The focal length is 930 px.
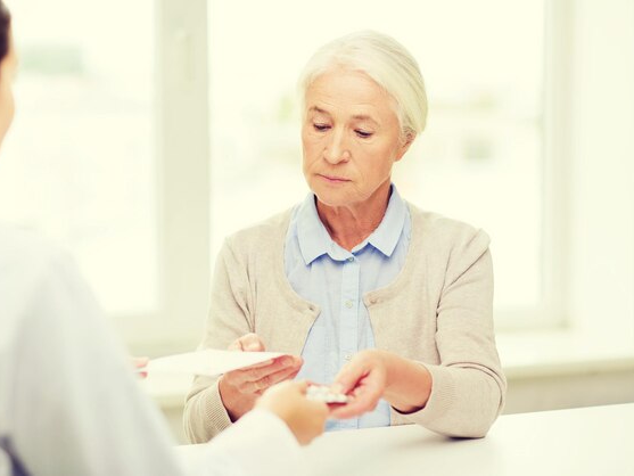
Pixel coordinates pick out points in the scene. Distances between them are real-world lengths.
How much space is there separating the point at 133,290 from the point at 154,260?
0.11 metres

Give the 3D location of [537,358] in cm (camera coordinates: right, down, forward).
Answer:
(67, 36, 282)

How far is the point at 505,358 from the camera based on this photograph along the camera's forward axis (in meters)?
2.82

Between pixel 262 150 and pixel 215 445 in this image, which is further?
pixel 262 150

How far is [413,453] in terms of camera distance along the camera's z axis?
153cm

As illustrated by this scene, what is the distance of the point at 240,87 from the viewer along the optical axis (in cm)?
284

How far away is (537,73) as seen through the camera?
10.5ft

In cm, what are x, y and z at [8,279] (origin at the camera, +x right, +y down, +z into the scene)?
(-26, 4, 79)

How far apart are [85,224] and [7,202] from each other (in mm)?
229

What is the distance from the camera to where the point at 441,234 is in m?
1.86

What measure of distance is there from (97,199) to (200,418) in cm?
124

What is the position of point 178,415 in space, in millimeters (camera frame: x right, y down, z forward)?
(-370, 472, 2490)

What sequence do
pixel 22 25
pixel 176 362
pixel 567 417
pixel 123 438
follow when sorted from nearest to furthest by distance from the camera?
pixel 123 438
pixel 176 362
pixel 567 417
pixel 22 25

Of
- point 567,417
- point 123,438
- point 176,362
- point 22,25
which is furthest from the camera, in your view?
point 22,25

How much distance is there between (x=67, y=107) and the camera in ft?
8.75

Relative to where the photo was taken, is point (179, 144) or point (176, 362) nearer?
point (176, 362)

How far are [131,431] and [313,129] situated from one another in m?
1.06

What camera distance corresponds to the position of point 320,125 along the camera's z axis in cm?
182

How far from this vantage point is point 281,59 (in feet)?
9.42

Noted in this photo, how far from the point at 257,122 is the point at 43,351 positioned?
6.97 feet

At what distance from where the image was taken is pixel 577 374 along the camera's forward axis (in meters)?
2.87

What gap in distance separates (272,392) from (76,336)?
1.20 ft

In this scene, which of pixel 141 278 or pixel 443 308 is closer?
pixel 443 308
